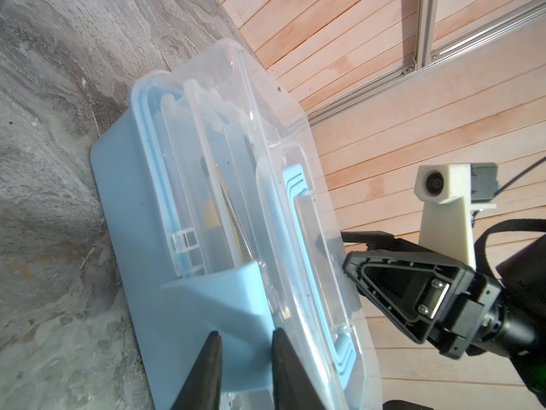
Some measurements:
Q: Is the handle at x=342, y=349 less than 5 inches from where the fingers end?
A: yes
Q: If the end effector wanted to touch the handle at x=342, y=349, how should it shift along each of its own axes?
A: 2.5 inches to the right, 2.0 inches down and 1.3 inches forward
